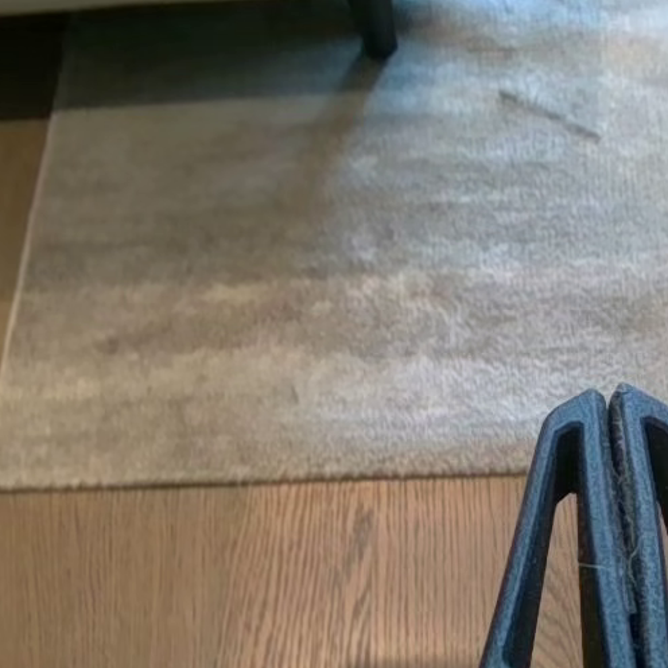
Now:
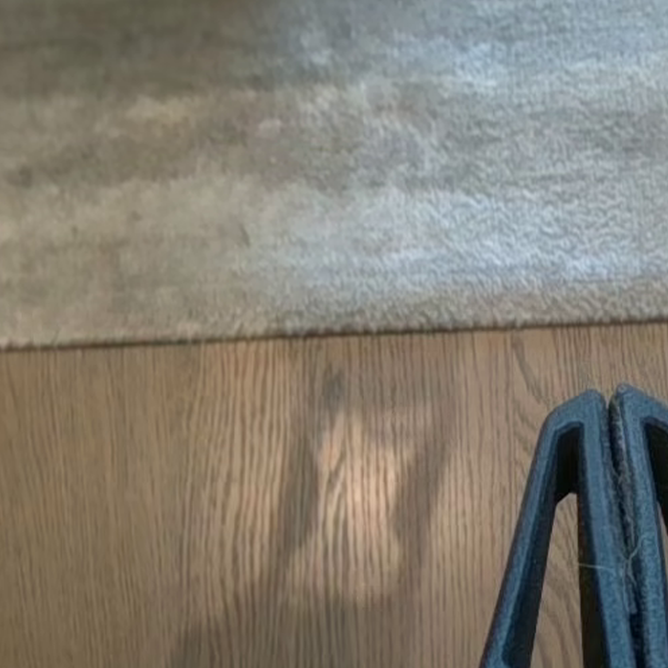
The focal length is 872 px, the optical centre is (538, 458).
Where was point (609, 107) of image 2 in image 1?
[607, 293]
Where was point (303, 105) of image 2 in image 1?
[351, 291]
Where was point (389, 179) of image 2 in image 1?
[420, 350]
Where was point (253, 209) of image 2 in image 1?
[303, 373]
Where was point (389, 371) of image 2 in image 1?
[414, 510]
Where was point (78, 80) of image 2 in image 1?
[166, 270]
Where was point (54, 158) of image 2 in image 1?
[138, 331]
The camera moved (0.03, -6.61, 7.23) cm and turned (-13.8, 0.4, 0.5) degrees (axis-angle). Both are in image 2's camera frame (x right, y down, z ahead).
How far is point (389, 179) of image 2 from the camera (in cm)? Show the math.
In image 1: (420, 350)
Lens distortion: small
Without the rotation = (420, 350) rotated by (13.8, -0.4, -0.5) degrees = (404, 127)
Parallax in y = 127 - 179 = -52 px
Pixels from centre = 127 - 458 = -331 px
Depth = (focal length * move down - pixels from centre * move ahead) / parallax = (872 * (-6.61) - (-331) * 7.23) / (-52) = (-5763.92 - (-2393.13)) / (-52) = -3370.79 / (-52) = 64.8 cm
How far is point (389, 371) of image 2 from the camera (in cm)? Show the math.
In image 1: (414, 510)
Lens distortion: small
Without the rotation = (414, 510) rotated by (13.8, -0.4, -0.5) degrees = (405, 299)
Parallax in y = 299 - 371 = -72 px
Pixels from centre = 299 - 458 = -159 px
Depth = (focal length * move down - pixels from centre * move ahead) / parallax = (872 * (-6.61) - (-159) * 7.23) / (-72) = (-5763.92 - (-1149.57)) / (-72) = -4614.35 / (-72) = 64.1 cm
